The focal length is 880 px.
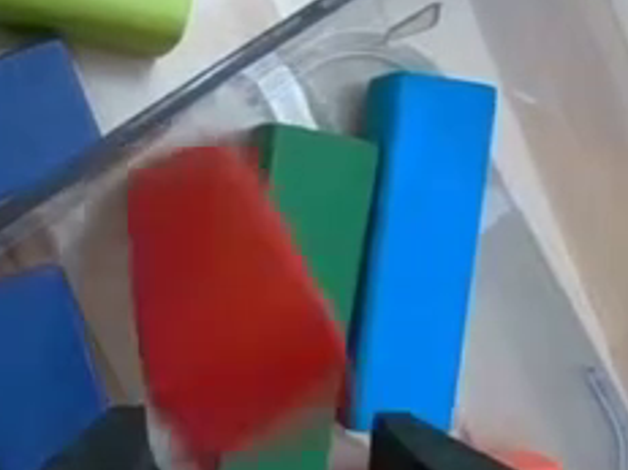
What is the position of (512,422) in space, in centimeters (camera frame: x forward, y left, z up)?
(22.3, -4.8, -4.6)

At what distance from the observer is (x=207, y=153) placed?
17.5 cm

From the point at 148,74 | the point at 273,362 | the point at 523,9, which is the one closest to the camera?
the point at 273,362

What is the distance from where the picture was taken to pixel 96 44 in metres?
0.18

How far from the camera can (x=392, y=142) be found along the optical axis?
0.18 m

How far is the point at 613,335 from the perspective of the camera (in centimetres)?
23.2

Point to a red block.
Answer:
(232, 316)

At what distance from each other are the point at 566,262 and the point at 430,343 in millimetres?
52

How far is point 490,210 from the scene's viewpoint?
0.712 feet

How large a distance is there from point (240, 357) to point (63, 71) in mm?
63

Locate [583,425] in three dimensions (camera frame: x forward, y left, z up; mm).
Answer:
(230, -67, -48)

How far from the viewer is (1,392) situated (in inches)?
6.23

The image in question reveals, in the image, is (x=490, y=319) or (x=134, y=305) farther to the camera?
(x=490, y=319)

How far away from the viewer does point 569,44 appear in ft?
0.73

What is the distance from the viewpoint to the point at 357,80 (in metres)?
0.20

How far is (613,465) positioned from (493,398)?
4.0 cm

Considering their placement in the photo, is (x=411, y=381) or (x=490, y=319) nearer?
(x=411, y=381)
